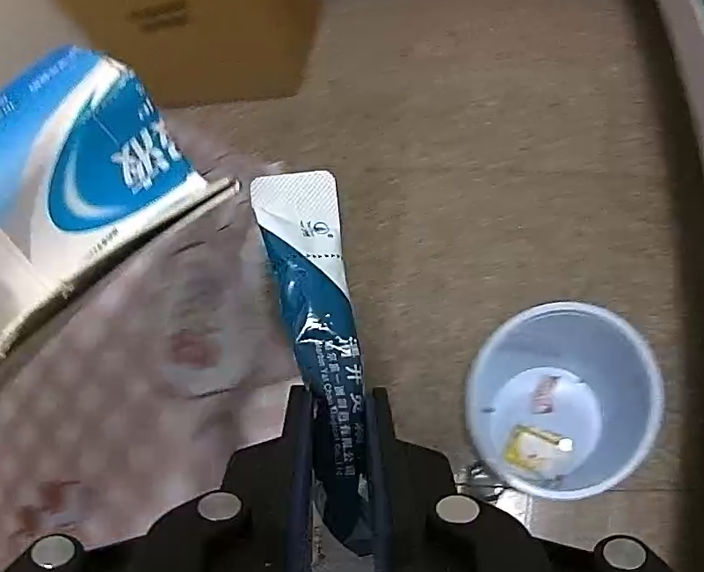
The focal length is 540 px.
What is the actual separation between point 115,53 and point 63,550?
1.324m

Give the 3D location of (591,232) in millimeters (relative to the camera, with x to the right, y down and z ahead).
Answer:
(453, -98, 951)

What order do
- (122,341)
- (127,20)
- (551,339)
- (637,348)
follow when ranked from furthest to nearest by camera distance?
(127,20) > (551,339) > (637,348) > (122,341)

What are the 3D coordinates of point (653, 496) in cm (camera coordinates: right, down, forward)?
(50.5, 35.5, 75.7)

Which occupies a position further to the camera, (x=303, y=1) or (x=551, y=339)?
(x=303, y=1)

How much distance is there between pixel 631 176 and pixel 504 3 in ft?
1.885

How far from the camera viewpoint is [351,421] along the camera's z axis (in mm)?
117

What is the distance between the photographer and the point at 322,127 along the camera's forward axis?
118.2cm

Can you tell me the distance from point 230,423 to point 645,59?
1240 mm

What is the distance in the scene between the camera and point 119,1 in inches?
37.89

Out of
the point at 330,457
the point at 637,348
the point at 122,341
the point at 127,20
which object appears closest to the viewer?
the point at 330,457

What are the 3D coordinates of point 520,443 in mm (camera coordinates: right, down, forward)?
(272, 253, 820)

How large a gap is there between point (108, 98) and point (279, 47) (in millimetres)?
1084

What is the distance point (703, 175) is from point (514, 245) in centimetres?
44.5

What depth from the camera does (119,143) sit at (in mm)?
140

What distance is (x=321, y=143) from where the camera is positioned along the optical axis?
116.4cm

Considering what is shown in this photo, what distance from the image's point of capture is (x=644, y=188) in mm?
953

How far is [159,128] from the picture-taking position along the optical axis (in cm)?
14.8

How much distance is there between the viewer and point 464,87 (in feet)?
3.719

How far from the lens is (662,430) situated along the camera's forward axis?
793mm

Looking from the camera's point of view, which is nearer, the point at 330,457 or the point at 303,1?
the point at 330,457

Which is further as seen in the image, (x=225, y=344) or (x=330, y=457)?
(x=225, y=344)

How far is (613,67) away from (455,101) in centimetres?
38.8
